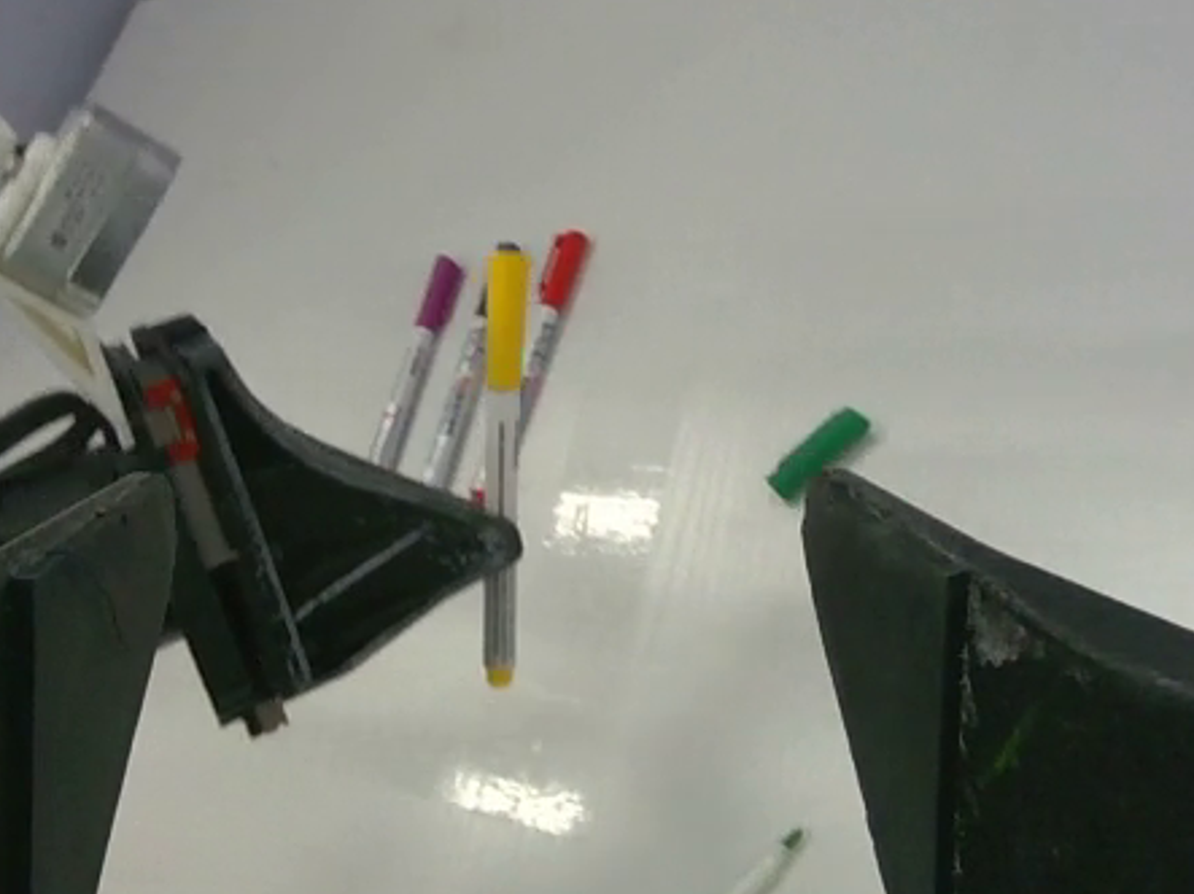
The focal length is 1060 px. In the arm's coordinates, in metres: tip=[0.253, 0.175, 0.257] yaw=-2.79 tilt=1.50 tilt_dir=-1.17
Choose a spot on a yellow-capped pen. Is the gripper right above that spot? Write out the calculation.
Yellow-capped pen: pixel (510, 267)
Spot straight below the gripper: (892, 816)
Error right in the image ≈ -0.044 m
Error up in the image ≈ 0.124 m
Image right, in the arm's axes = (cos(yaw), sin(yaw)) = (cos(-2.79), sin(-2.79)) = (-0.939, -0.344)
Image up, in the arm's axes = (-sin(yaw), cos(yaw)) = (0.344, -0.939)
Move = error right × image right + error up × image up = -0.044 × (-0.939, -0.344) + 0.124 × (0.344, -0.939) = (0.084, -0.101) m
Goal = tip + move = (0.253, 0.175) + (0.084, -0.101) = (0.337, 0.074) m
Distance to move = √(0.084² + (-0.101)²) = 0.131 m
Lined up (within 0.02 m)? 0.131 ≥ 0.02, so no
